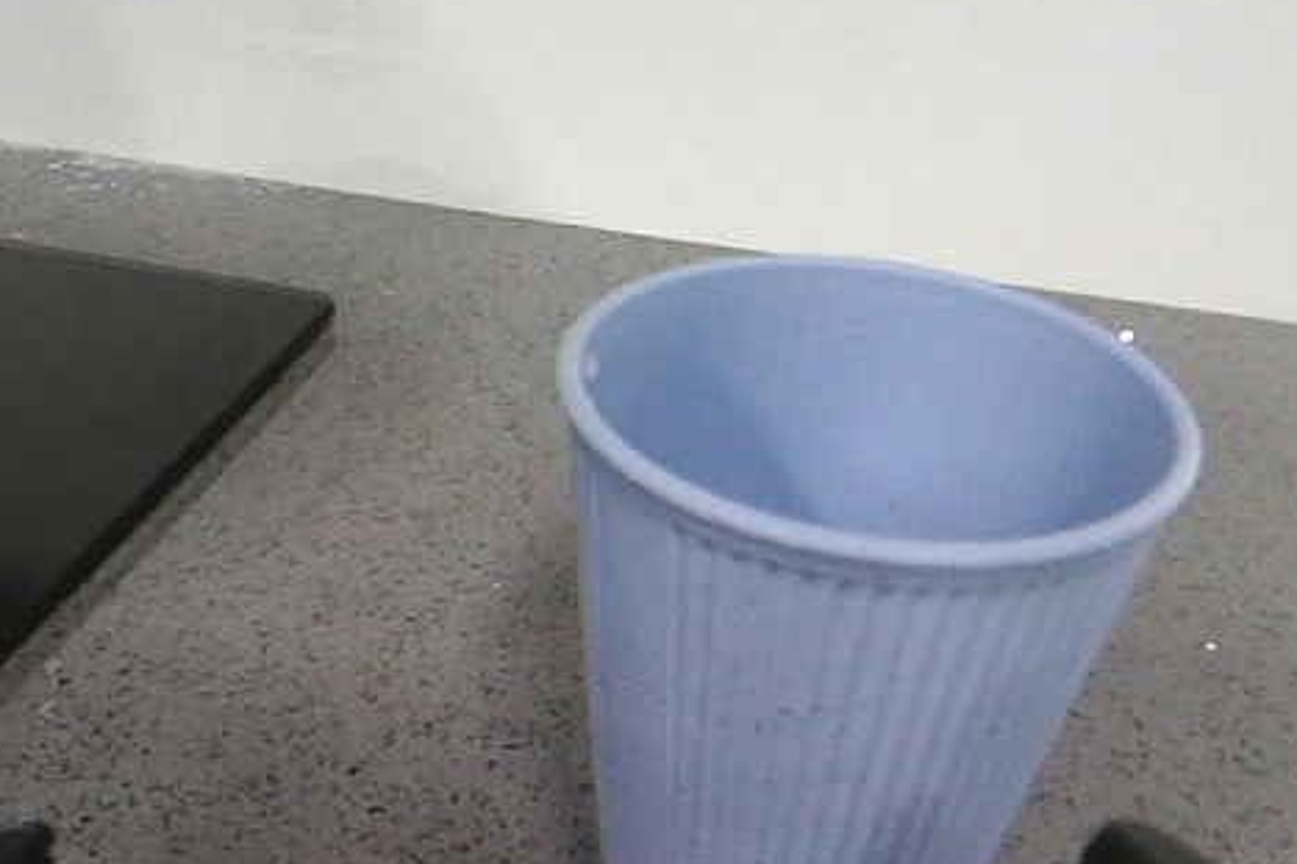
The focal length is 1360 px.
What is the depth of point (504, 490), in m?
0.348
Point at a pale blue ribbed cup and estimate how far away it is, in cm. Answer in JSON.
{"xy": [876, 487], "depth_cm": 22.2}
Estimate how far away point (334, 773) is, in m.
0.261
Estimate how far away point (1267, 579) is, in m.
0.332
